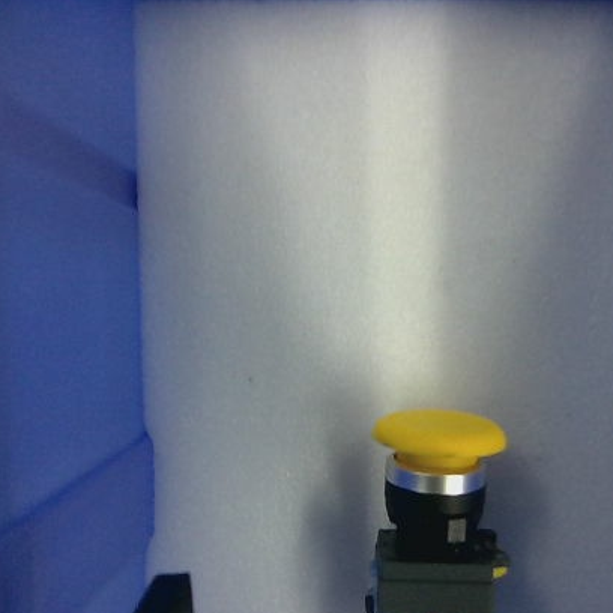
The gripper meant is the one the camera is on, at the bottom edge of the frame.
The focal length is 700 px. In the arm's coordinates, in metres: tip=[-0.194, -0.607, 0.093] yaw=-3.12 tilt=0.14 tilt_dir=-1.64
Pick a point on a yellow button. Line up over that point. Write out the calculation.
Yellow button: pixel (434, 440)
Where the gripper would land: (390, 538)
Gap right in the image ≈ 0.014 m
Gap up in the image ≈ 0.028 m
Image right, in the arm's axes = (cos(yaw), sin(yaw)) = (cos(-3.12), sin(-3.12)) = (-1.000, -0.022)
Image up, in the arm's axes = (-sin(yaw), cos(yaw)) = (0.022, -1.000)
Move = gap right · image right + gap up · image up = 0.014 · (-1.000, -0.022) + 0.028 · (0.022, -1.000) = (-0.013, -0.028) m
Target = tip + move = (-0.194, -0.607) + (-0.013, -0.028) = (-0.207, -0.635) m
Length of the move = √((-0.013)² + (-0.028)²) = 0.031 m
Lined up before the move (within 0.02 m)? 0.031 ≥ 0.02, so no
